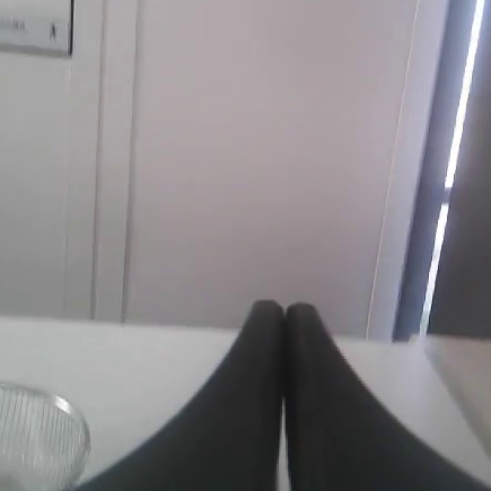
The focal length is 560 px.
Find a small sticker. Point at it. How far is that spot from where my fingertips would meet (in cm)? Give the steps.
Where the fingertips would meet: pixel (281, 342), depth ≈ 12.0 cm
Small sticker: pixel (12, 28), depth ≈ 96.7 cm
Ahead = object depth − fingertip depth = 96.7 − 12.0 = 84.7 cm
Right of the fingertips ≈ -46.6 cm
Down from the fingertips ≈ -31.8 cm
Total distance = √(ahead² + right² + down²) = √(84.7² + (-46.6)² + (-31.8)²) = 101.8 cm
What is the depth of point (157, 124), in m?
1.008
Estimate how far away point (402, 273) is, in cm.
108.1
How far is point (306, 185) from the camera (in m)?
1.041
